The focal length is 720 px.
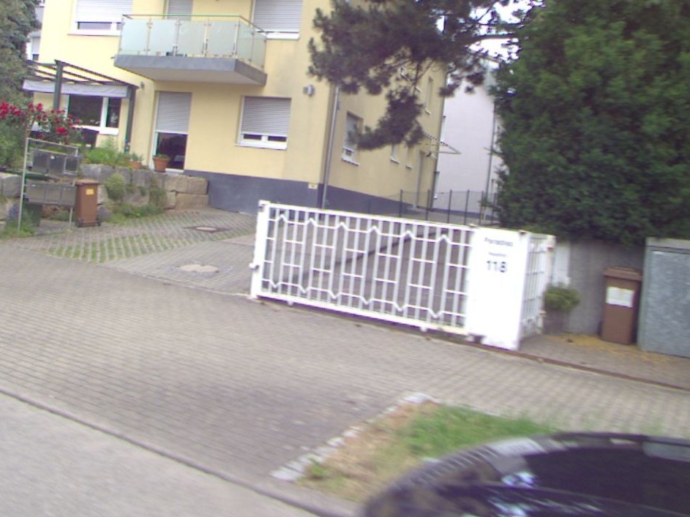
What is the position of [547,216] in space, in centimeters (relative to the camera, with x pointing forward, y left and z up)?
(953, -261, 54)

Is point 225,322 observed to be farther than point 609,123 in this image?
No

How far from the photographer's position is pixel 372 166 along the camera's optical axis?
22.1m

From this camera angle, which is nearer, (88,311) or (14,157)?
(88,311)

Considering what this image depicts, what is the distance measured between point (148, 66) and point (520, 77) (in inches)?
453

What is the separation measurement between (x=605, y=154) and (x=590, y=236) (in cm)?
104

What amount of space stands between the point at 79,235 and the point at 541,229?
875 centimetres

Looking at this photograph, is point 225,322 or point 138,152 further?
point 138,152

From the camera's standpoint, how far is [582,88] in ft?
27.2

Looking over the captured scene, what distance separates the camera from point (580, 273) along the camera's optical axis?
965 cm

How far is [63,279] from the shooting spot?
9616 millimetres

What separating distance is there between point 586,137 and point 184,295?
540 cm

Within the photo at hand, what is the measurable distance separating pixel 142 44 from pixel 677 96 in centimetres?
1361

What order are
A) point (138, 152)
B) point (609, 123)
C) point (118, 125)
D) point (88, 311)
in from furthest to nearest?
point (118, 125), point (138, 152), point (609, 123), point (88, 311)

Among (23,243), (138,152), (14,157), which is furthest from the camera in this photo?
(138,152)

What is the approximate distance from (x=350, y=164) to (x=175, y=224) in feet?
19.6

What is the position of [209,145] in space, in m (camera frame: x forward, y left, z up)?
(19.17, 3.68, 2.94)

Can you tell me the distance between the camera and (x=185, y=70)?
1738 centimetres

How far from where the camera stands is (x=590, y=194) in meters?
8.92

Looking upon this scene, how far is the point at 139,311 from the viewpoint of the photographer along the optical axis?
8.19 meters

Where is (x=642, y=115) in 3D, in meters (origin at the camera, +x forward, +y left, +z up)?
(8.54, -3.45, 1.61)

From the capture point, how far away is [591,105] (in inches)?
347

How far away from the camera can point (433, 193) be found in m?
30.1
